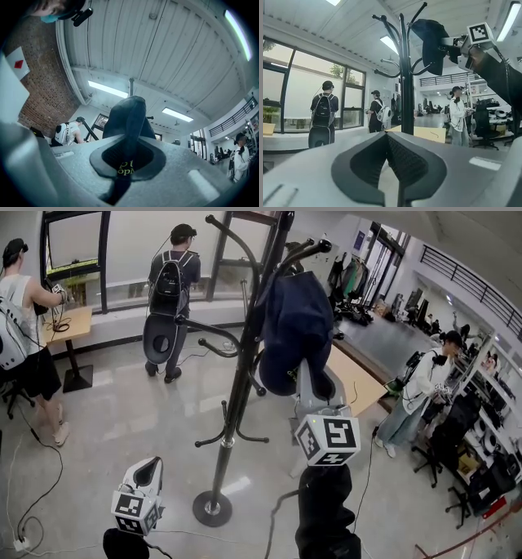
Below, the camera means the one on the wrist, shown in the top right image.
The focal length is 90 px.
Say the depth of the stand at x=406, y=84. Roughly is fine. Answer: Looks like 0.4 metres.
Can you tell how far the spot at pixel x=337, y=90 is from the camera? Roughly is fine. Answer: 2.8 metres from the camera.
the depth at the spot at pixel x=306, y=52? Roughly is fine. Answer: The camera is 1.7 metres from the spot at pixel x=306, y=52.
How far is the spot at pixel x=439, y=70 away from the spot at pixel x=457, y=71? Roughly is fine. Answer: approx 5.1 metres
